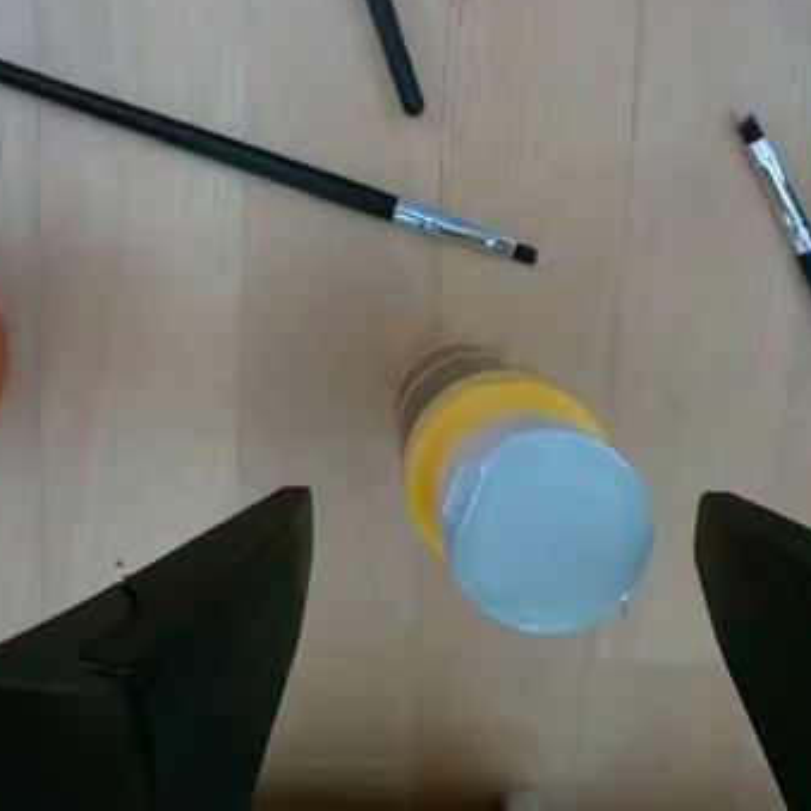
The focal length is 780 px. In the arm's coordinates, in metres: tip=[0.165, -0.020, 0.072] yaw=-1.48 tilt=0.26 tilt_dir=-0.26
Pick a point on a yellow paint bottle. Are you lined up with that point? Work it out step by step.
Yellow paint bottle: at (527, 496)
Spot straight below the gripper: (502, 522)
Gap right in the image ≈ 0.002 m
Gap up in the image ≈ 0.006 m
Image right, in the arm's axes = (cos(yaw), sin(yaw)) = (cos(-1.48), sin(-1.48)) = (0.091, -0.996)
Image up, in the arm's axes = (-sin(yaw), cos(yaw)) = (0.996, 0.091)
Move = gap right * image right + gap up * image up = 0.002 * (0.091, -0.996) + 0.006 * (0.996, 0.091) = (0.006, -0.001) m
Goal = tip + move = (0.165, -0.020) + (0.006, -0.001) = (0.171, -0.021) m
Length of the move = sqrt(0.006^2 + (-0.001)^2) = 0.006 m
Lined up (within 0.02 m)? 0.006 < 0.02, so yes
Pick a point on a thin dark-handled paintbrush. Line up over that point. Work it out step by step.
Thin dark-handled paintbrush: at (766, 161)
Spot straight below the gripper: (502, 522)
Gap right in the image ≈ 0.081 m
Gap up in the image ≈ 0.065 m
Image right, in the arm's axes = (cos(yaw), sin(yaw)) = (cos(-1.48), sin(-1.48)) = (0.091, -0.996)
Image up, in the arm's axes = (-sin(yaw), cos(yaw)) = (0.996, 0.091)
Move = gap right * image right + gap up * image up = 0.081 * (0.091, -0.996) + 0.065 * (0.996, 0.091) = (0.072, -0.075) m
Goal = tip + move = (0.165, -0.020) + (0.072, -0.075) = (0.237, -0.095) m
Length of the move = sqrt(0.072^2 + (-0.075)^2) = 0.104 m
Already lined up (within 0.02 m)? 0.104 >= 0.02, so no
